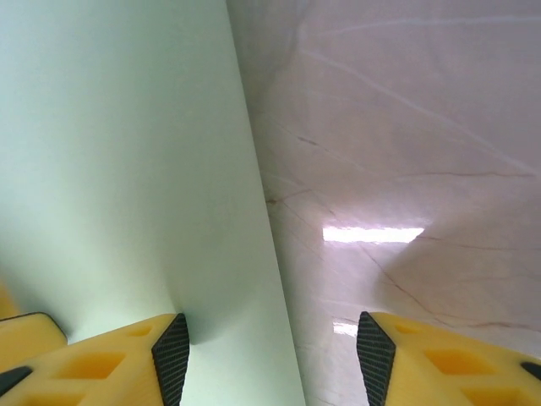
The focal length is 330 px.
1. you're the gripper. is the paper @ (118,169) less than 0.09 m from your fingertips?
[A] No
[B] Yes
B
